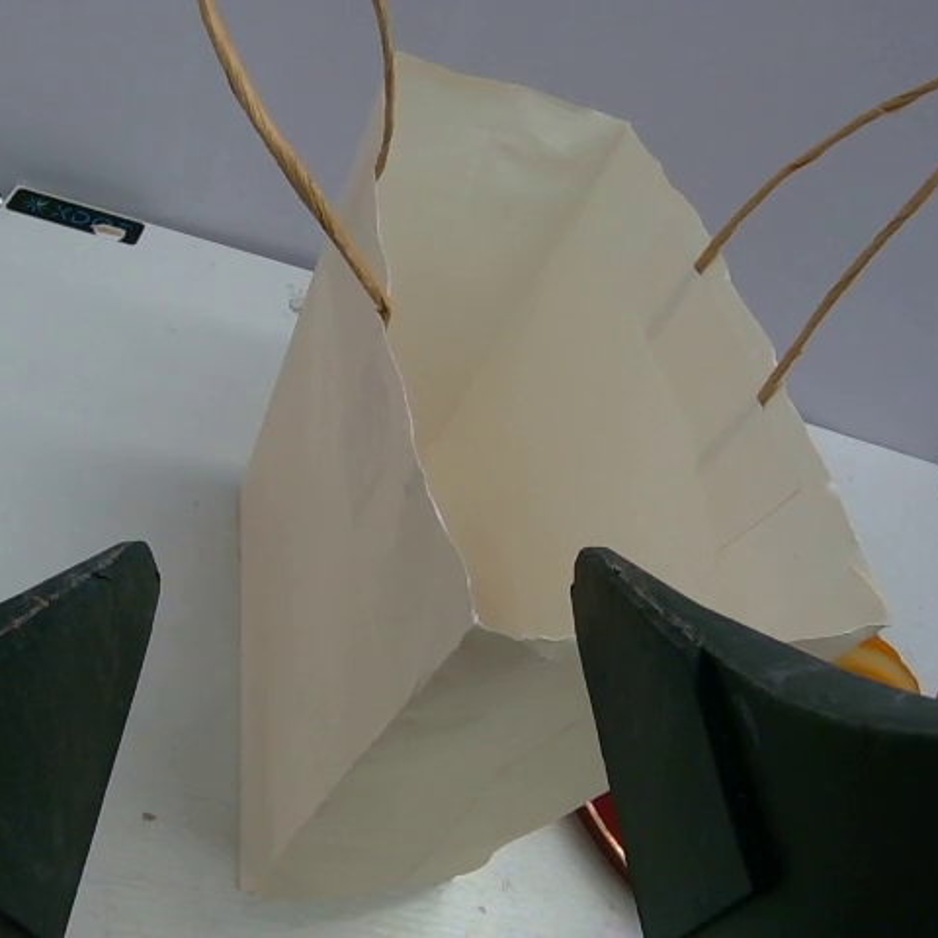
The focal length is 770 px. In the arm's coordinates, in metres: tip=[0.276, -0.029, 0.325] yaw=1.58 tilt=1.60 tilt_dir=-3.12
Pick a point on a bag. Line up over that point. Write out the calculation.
Bag: at (561, 395)
Spot straight below the gripper: (176, 910)
Gap right in the image ≈ 0.125 m
Gap up in the image ≈ 0.192 m
Image right, in the arm's axes = (cos(yaw), sin(yaw)) = (cos(1.58), sin(1.58)) = (-0.009, 1.000)
Image up, in the arm's axes = (-sin(yaw), cos(yaw)) = (-1.000, -0.009)
Move = gap right × image right + gap up × image up = 0.125 × (-0.009, 1.000) + 0.192 × (-1.000, -0.009) = (-0.193, 0.123) m
New position = tip + move = (0.276, -0.029) + (-0.193, 0.123) = (0.083, 0.094) m
Length of the move = √((-0.193)² + 0.123²) = 0.229 m
Lined up to begin with (within 0.02 m)? 0.229 ≥ 0.02, so no
